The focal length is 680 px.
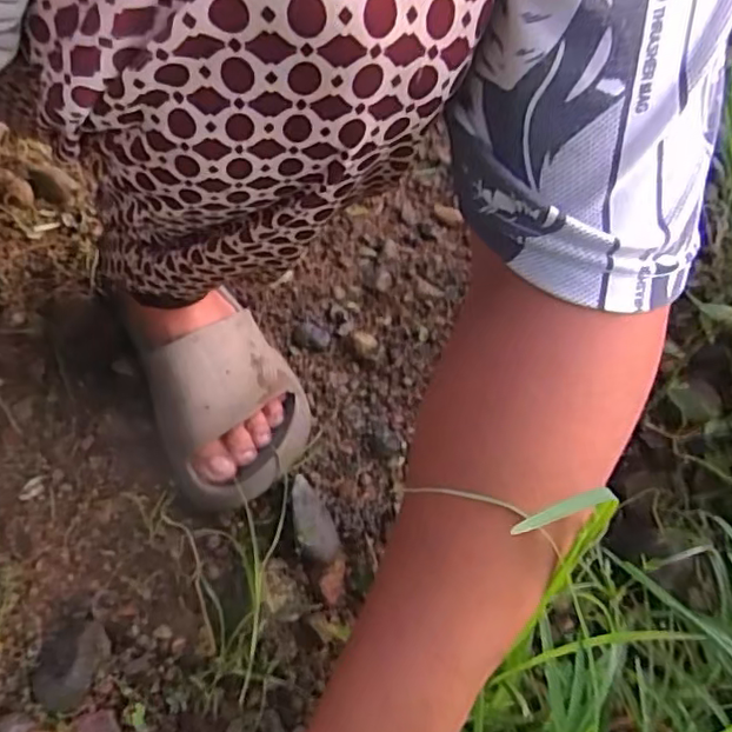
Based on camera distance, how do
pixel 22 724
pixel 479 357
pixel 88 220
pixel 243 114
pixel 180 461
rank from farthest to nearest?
1. pixel 88 220
2. pixel 180 461
3. pixel 22 724
4. pixel 479 357
5. pixel 243 114

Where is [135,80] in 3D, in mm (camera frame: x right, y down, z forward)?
(-64, -79, 182)

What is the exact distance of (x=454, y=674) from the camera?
0.276m

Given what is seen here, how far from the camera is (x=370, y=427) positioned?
0.544 m

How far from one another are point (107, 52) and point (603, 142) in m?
0.146

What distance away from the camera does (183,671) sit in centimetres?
42.8

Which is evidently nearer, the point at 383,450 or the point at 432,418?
the point at 432,418

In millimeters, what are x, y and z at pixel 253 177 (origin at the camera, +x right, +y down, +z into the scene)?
(-37, -63, 222)

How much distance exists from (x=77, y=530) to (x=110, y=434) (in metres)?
0.074

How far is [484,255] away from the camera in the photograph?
11.11 inches

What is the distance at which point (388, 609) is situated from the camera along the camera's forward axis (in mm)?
284

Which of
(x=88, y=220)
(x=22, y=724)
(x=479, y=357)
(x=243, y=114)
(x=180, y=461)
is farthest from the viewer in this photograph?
(x=88, y=220)

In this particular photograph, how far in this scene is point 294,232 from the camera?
276 mm

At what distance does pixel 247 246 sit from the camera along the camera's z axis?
0.923ft

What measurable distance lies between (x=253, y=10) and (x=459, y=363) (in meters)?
0.161

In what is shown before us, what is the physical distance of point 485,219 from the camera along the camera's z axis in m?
0.243

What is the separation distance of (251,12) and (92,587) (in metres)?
0.404

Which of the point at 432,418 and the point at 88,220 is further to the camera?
the point at 88,220

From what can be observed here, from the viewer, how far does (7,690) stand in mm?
420

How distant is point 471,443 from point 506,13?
0.153 metres

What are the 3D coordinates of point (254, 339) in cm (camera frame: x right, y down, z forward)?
(-8.6, -2.1, 51.8)

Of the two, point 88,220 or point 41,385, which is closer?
point 41,385

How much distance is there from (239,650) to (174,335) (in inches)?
8.55
